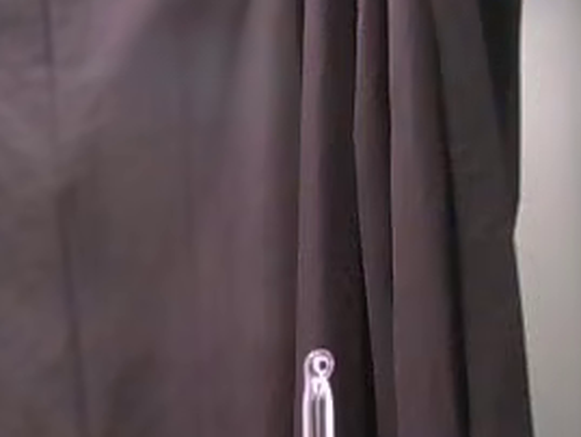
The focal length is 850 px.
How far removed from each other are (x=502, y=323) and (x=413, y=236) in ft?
0.441

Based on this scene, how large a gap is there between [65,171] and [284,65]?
36.5 centimetres

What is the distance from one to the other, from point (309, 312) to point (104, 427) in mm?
394

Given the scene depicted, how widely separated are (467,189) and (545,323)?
19.33 inches

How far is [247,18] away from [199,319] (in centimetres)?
43.8

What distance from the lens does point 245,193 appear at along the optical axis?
1240 millimetres

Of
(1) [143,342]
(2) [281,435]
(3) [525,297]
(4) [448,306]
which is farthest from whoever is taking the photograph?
(3) [525,297]

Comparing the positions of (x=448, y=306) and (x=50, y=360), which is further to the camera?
(x=50, y=360)

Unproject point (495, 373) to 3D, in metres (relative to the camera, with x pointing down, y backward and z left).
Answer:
(0.168, -0.913, -0.222)

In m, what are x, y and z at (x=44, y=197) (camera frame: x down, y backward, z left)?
(-0.029, -1.299, 0.374)

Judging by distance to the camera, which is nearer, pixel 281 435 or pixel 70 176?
pixel 281 435

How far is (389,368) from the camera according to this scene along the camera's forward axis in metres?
1.018

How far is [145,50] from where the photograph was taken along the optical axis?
1.291 meters

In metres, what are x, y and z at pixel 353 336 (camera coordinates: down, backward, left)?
(0.153, -1.096, -0.081)

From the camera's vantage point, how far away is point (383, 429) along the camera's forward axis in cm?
103.8

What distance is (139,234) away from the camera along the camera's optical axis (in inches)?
50.23

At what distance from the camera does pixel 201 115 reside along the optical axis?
4.190 feet

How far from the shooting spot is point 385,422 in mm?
1029

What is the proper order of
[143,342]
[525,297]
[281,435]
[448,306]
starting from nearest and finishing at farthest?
1. [448,306]
2. [281,435]
3. [143,342]
4. [525,297]

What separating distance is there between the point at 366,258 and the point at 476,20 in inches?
11.55

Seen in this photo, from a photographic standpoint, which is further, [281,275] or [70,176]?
[70,176]

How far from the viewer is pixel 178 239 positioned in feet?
4.160

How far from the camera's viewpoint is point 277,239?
1.197m
